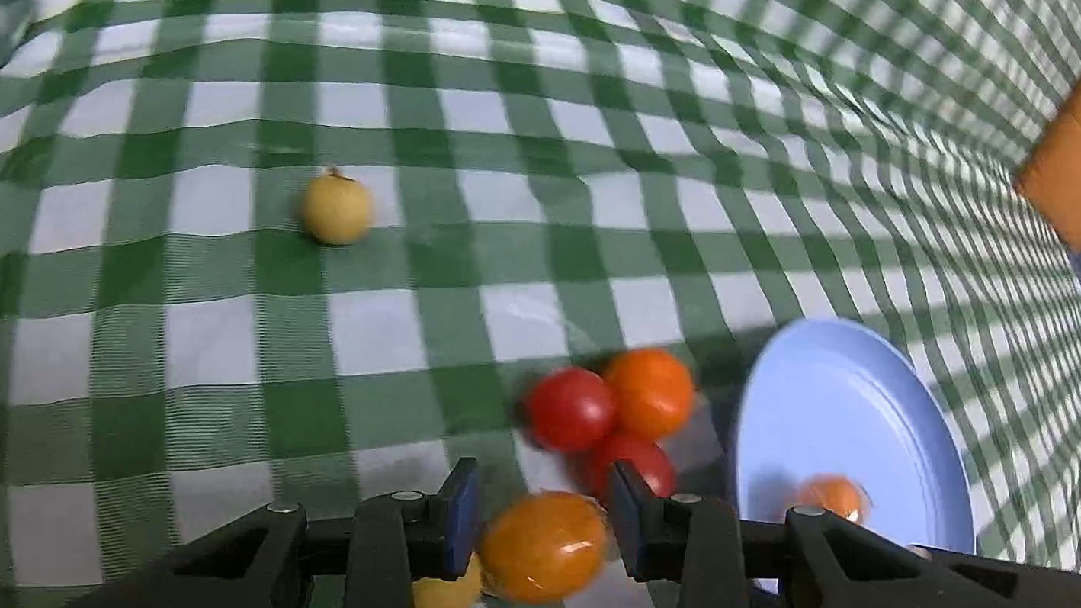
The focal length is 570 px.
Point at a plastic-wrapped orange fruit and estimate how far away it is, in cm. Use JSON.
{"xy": [541, 550], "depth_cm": 14.6}
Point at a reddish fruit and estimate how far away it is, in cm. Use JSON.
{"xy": [571, 405], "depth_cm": 19.9}
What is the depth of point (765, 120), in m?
0.380
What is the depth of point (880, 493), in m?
0.264
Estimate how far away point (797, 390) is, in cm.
26.8
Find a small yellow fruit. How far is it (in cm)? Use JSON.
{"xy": [334, 202], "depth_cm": 19.0}
